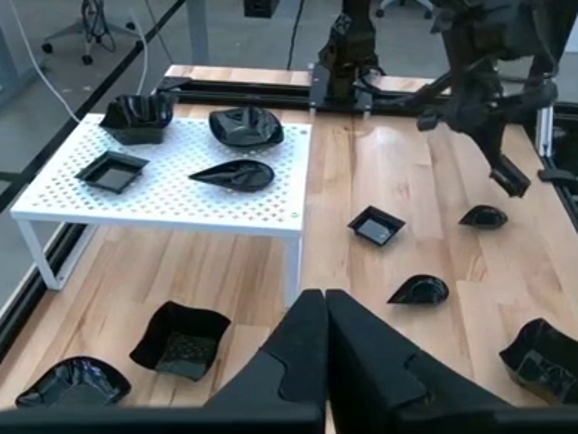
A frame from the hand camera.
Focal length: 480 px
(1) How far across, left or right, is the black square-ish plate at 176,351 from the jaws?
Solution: 129 mm to the left
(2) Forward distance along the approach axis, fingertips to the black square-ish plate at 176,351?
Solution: ~352 mm
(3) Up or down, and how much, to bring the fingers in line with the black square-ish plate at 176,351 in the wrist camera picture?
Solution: 246 mm down
